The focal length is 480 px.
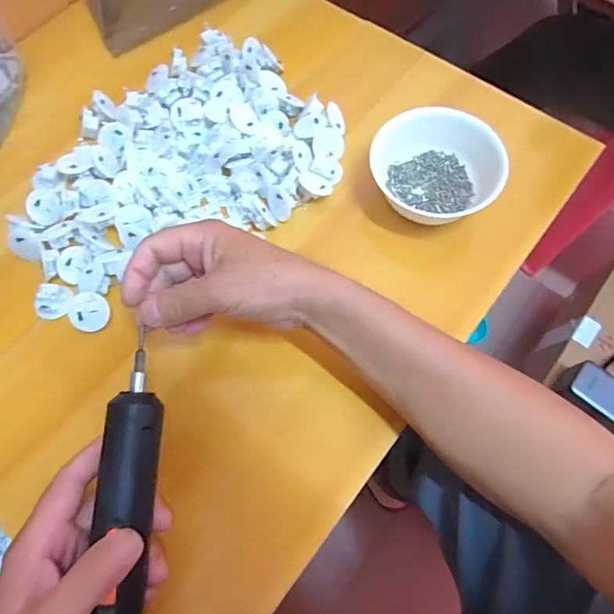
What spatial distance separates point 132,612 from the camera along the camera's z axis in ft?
0.965

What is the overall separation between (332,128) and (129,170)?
0.650 feet

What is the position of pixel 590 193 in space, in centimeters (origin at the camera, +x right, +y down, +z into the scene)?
(46.4, -18.6, 77.7)

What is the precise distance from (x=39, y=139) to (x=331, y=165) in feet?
1.018

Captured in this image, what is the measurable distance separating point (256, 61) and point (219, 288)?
1.035 ft

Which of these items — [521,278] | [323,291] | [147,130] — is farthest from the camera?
[521,278]

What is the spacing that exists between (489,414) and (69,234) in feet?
1.246

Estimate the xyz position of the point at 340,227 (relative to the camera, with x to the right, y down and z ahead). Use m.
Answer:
(0.033, -0.077, 0.461)

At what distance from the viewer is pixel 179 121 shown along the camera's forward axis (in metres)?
0.466

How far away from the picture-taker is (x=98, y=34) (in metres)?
0.545

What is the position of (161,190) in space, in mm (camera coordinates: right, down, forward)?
(-134, -108, 442)

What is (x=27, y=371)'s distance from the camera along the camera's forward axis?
409 mm

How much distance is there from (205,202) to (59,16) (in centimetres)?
32.5

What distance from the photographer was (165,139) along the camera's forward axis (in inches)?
18.39

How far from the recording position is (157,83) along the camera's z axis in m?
0.496

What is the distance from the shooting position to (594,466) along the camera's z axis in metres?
0.289

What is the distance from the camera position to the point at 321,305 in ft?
1.048

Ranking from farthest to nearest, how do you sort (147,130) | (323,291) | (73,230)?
(147,130)
(73,230)
(323,291)

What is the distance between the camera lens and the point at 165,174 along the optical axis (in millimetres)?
445

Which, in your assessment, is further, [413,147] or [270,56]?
[270,56]

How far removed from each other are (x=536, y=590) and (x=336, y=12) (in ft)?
1.953

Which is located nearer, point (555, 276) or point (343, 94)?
point (343, 94)

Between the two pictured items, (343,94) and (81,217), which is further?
(343,94)
